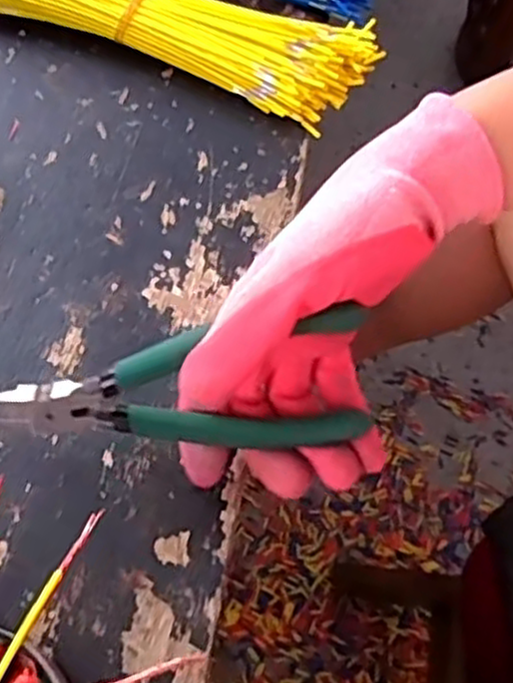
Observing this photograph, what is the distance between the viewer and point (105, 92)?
421 mm

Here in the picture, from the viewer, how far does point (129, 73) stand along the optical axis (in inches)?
16.86

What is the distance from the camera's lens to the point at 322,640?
85.0cm

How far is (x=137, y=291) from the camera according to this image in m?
0.371

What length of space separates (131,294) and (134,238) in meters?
0.033

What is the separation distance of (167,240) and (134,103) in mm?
98

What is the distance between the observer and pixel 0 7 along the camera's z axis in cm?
42.4

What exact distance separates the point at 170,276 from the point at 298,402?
9.8 centimetres

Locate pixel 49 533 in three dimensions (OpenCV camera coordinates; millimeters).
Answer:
(-89, 80, 323)

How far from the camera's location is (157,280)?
0.374 metres

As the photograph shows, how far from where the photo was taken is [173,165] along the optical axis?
40.3cm

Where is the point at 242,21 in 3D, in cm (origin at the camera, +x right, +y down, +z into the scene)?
(-0.9, -19.2, 42.1)

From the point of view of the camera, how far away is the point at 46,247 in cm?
37.7

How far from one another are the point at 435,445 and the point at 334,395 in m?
0.659

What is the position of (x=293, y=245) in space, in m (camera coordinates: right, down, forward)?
(0.012, -0.035, 0.261)

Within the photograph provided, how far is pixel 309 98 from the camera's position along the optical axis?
415 mm

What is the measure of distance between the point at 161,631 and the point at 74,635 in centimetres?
3.4
